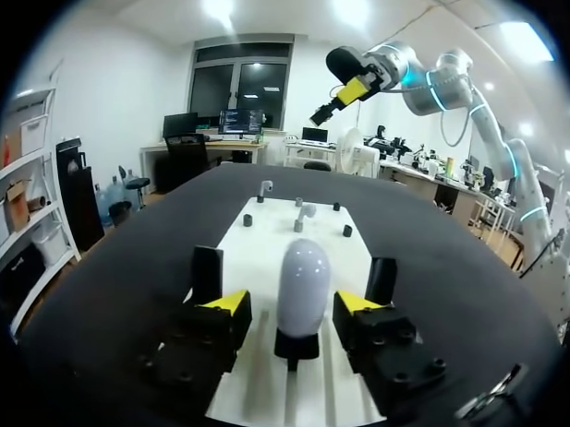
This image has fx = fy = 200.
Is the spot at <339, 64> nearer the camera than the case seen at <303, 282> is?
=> no
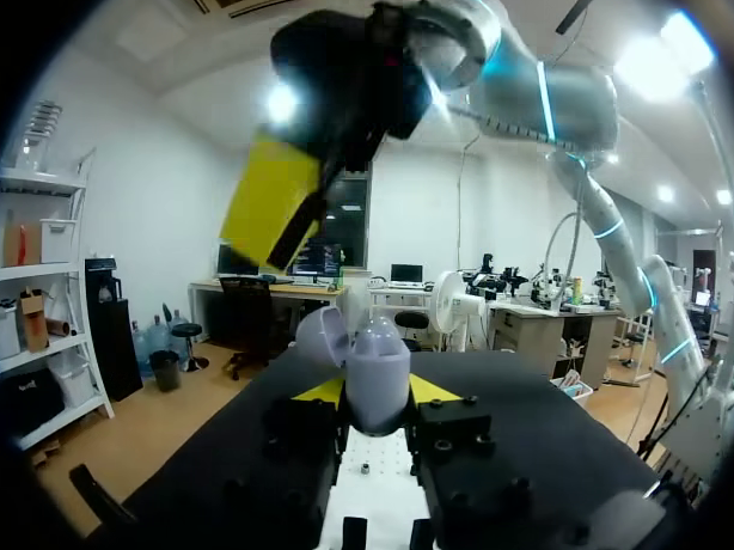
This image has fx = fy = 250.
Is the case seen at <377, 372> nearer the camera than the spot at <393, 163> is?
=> yes
